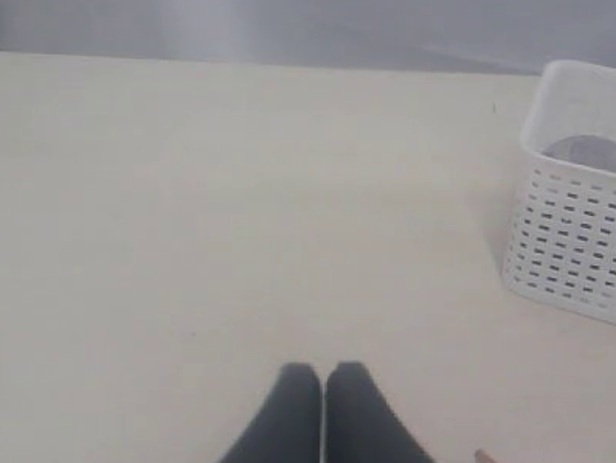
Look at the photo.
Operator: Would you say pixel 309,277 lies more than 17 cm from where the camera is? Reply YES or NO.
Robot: YES
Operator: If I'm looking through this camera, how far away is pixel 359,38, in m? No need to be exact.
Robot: 0.76 m
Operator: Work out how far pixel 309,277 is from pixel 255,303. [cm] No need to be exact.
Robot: 3 cm
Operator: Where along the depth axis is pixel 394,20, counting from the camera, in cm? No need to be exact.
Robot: 76 cm
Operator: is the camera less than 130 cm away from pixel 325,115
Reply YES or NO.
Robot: YES
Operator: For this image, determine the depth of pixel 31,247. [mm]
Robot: 386 mm
